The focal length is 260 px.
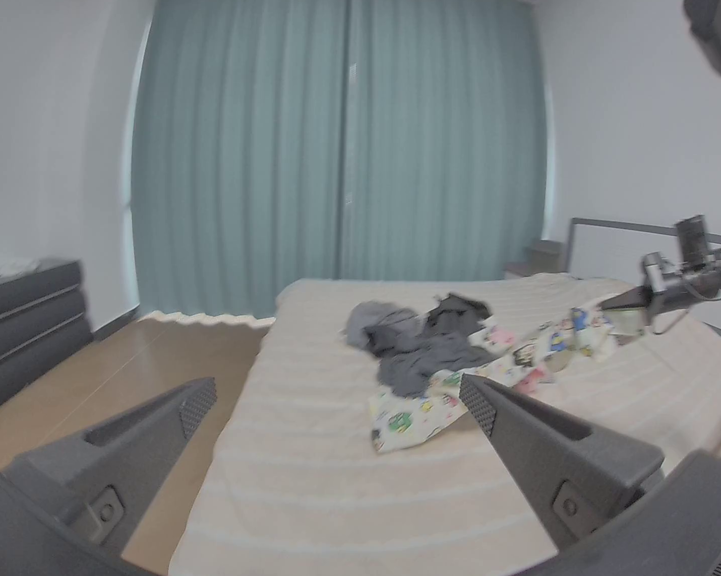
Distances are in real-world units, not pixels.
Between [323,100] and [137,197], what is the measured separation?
4.959 feet

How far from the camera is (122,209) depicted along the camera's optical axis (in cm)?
136.8

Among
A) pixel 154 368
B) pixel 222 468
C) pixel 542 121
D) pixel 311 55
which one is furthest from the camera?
pixel 542 121

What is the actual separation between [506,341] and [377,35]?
2.018 meters

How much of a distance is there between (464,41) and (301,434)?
98.70 inches

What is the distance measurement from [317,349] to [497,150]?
75.00 inches

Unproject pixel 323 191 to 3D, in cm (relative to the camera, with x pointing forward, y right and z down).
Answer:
(160.4, -23.7, -62.8)

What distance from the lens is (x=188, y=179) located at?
1.460 meters

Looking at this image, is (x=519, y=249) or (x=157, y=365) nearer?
(x=157, y=365)

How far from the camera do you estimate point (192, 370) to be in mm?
1213

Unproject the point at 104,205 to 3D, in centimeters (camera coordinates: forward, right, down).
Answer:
(117.5, -167.8, -49.0)

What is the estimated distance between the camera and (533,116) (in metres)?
1.646

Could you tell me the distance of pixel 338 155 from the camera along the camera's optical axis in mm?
1547

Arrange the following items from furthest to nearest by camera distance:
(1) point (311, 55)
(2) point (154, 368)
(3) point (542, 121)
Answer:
(3) point (542, 121) > (1) point (311, 55) > (2) point (154, 368)

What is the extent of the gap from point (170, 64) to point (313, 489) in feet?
7.961

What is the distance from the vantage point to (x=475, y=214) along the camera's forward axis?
1.809 meters

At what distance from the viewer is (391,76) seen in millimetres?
1426

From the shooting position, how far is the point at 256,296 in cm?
178.1

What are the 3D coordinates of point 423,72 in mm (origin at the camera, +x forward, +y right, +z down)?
(1443, 480, -1494)

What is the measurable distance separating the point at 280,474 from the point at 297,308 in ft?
2.495

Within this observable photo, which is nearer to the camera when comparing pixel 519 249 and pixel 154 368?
pixel 154 368

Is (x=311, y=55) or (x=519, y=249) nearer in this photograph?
(x=311, y=55)

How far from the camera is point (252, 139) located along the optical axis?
1443 mm
